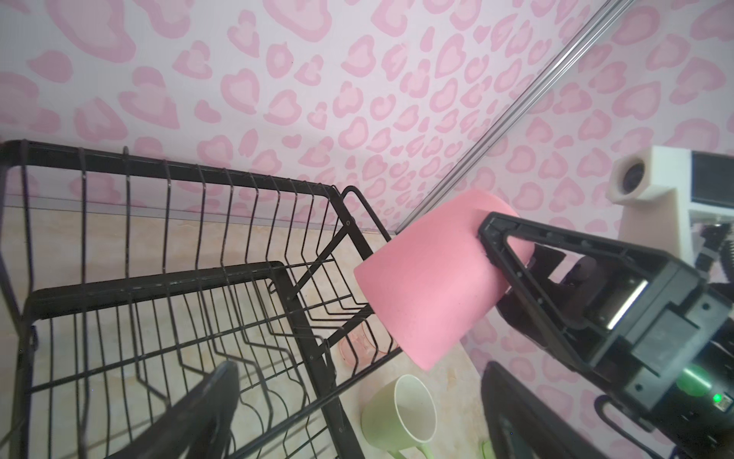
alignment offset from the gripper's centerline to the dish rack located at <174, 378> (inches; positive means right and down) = (-9.0, 8.4)
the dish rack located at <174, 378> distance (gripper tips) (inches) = 13.7
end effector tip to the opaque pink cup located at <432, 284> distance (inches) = 3.0
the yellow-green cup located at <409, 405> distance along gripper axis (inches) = 7.8
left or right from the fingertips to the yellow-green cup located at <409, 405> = right
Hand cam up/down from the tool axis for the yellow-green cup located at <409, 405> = down
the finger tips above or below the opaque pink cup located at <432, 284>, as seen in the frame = below
